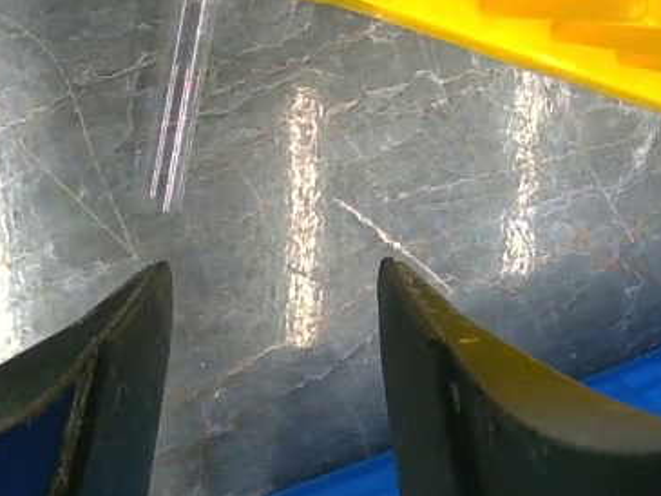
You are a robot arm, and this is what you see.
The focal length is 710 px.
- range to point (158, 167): 9.3 in.
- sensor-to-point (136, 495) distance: 4.5 in.
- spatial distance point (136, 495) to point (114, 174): 5.5 in.
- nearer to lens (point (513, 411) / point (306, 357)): Point (513, 411).
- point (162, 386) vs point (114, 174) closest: Point (162, 386).
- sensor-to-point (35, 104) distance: 8.5 in.
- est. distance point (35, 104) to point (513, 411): 7.5 in.
